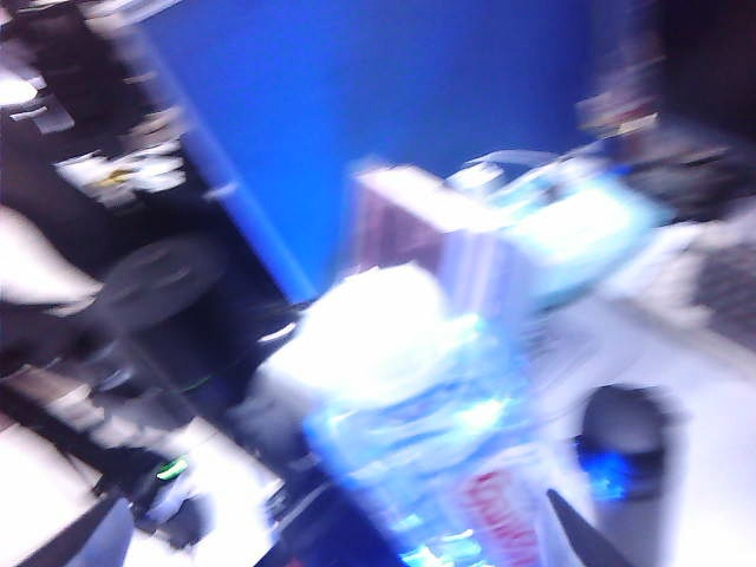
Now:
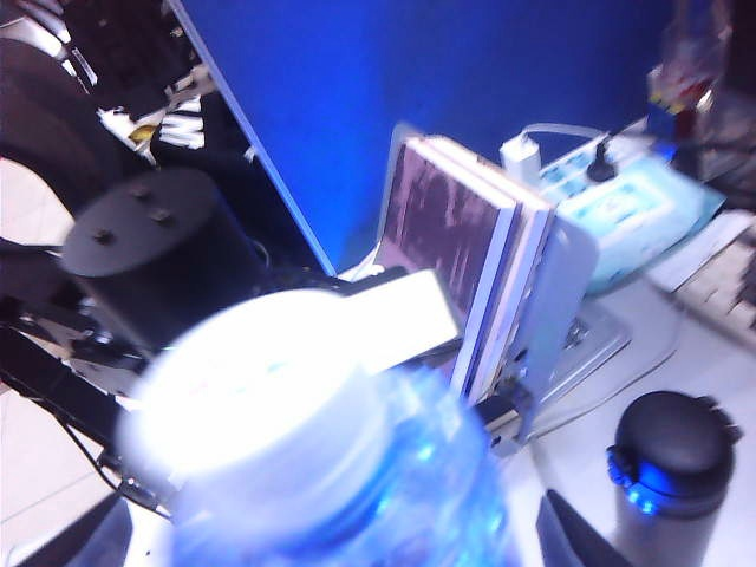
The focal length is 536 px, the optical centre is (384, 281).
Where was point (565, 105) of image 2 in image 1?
[522, 132]
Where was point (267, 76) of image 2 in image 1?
[241, 116]
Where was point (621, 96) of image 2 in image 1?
[574, 121]
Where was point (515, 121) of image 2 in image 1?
[474, 149]
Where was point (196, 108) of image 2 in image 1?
[171, 149]
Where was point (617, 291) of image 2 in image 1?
[581, 302]
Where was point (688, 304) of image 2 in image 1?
[647, 310]
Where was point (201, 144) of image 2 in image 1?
[178, 183]
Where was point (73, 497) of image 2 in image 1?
hidden
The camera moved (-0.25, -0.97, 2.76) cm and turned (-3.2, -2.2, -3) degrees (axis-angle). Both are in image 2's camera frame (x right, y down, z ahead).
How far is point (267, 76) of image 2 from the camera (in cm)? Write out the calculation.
Match in image 1: (241, 116)
Lens distortion: small
Corrected for the turn = (241, 116) rotated by (3.2, 2.2, 3) degrees = (270, 77)
Parallax in x = 270 - 267 = 3 px, too small to triangulate
Estimated depth ≈ 59.6 cm
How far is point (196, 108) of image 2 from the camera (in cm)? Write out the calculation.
Match in image 1: (171, 149)
Lens distortion: small
Corrected for the turn = (171, 149) rotated by (3.2, 2.2, 3) degrees = (199, 108)
Parallax in x = 199 - 196 = 3 px, too small to triangulate
Estimated depth ≈ 116.3 cm
